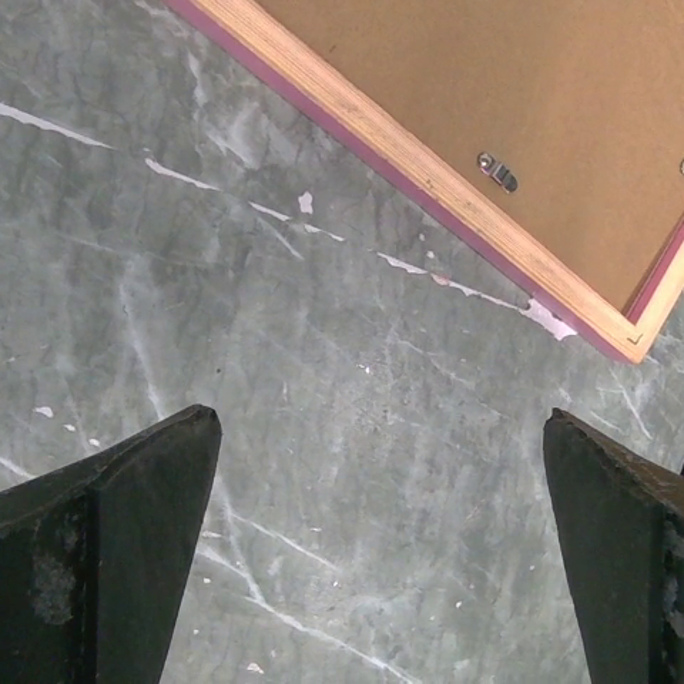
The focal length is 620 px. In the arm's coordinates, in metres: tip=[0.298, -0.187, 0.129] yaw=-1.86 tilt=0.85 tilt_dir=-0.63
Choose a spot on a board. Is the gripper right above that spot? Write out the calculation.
Board: at (579, 89)
Where the gripper would land: (289, 358)
Error right in the picture ≈ 0.132 m
Error up in the picture ≈ 0.123 m
Picture right, in the arm's axes = (cos(yaw), sin(yaw)) = (cos(-1.86), sin(-1.86)) = (-0.285, -0.958)
Picture up, in the arm's axes = (-sin(yaw), cos(yaw)) = (0.958, -0.285)
Move = error right × picture right + error up × picture up = 0.132 × (-0.285, -0.958) + 0.123 × (0.958, -0.285) = (0.080, -0.162) m
Goal = tip + move = (0.298, -0.187) + (0.080, -0.162) = (0.378, -0.349) m
Length of the move = √(0.080² + (-0.162)²) = 0.181 m
Lined up (within 0.02 m)? 0.181 ≥ 0.02, so no
